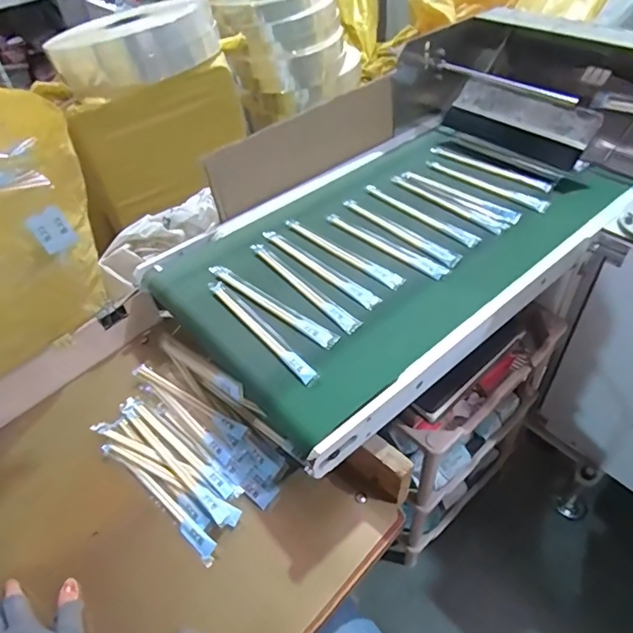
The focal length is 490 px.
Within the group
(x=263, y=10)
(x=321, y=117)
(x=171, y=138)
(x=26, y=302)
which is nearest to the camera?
(x=26, y=302)

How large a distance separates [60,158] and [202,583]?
538mm

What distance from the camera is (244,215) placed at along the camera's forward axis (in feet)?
2.669

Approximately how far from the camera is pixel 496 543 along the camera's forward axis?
1019 mm

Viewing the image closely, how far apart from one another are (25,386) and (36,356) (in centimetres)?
4.9

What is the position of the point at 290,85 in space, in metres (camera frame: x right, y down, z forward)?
(-0.083, -0.737, 1.550)

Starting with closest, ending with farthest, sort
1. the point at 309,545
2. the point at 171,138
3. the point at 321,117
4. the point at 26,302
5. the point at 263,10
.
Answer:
the point at 309,545
the point at 26,302
the point at 321,117
the point at 171,138
the point at 263,10

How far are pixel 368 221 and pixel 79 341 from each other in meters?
0.475

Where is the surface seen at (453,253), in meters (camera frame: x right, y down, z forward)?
(0.195, -0.089, 0.698)

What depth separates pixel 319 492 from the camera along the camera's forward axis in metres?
0.591

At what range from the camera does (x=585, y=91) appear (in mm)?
869

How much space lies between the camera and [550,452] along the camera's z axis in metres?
1.054

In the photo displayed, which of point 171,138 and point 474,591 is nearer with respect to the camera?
point 474,591

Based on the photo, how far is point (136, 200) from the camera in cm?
121.3

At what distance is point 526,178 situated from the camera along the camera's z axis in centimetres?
82.5

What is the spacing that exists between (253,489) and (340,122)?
0.613 metres

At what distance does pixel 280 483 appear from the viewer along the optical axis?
599 mm

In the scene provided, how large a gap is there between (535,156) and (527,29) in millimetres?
259

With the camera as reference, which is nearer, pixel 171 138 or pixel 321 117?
pixel 321 117

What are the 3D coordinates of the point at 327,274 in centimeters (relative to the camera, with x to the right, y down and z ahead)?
(1.6, -5.9, 68.7)

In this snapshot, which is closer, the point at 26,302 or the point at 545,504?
the point at 26,302

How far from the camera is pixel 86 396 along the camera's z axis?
2.315ft

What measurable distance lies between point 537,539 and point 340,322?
0.744 m
